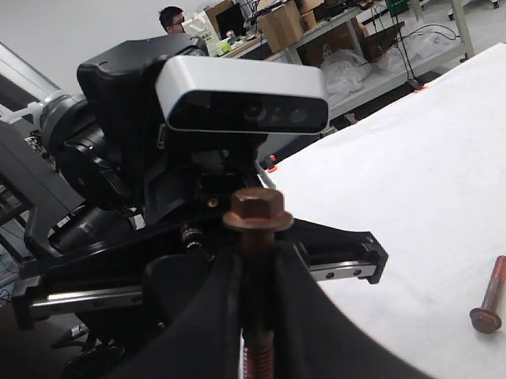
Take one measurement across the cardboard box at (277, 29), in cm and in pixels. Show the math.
Physical span ≈ 22.0 cm
Edges: (264, 36), (300, 18)
Span in the image = √((300 - 264)² + (36 - 18)²) = 40 px
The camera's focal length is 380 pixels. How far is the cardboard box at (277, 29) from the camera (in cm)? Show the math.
Depth = focal length · physical span / span in the image = 380 · 22.0 / 40 = 209.0 cm
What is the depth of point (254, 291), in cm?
10.7
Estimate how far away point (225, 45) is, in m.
2.879
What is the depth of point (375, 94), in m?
2.324
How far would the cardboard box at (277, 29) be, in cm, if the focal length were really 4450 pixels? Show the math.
Depth = focal length · physical span / span in the image = 4450 · 22.0 / 40 = 2447.5 cm
